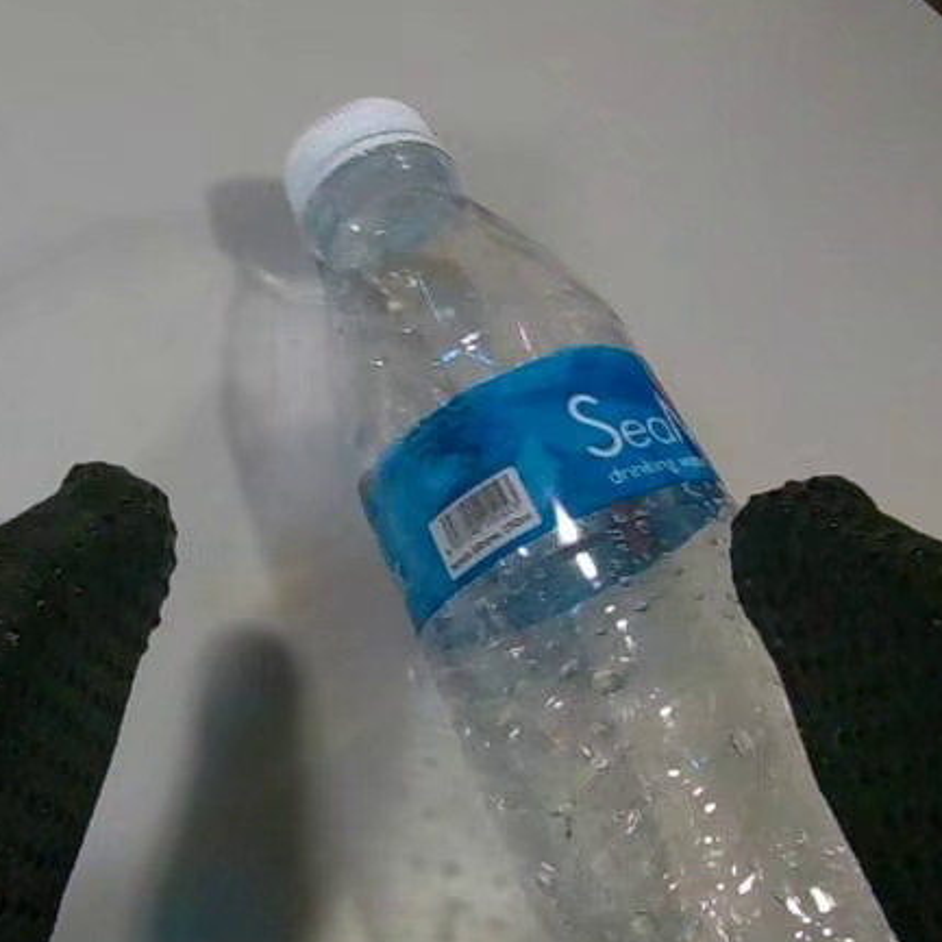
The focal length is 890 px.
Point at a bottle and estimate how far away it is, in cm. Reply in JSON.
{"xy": [549, 507], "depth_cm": 11.8}
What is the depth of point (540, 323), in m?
0.134
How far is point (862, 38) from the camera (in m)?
0.366
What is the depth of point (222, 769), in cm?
13.6
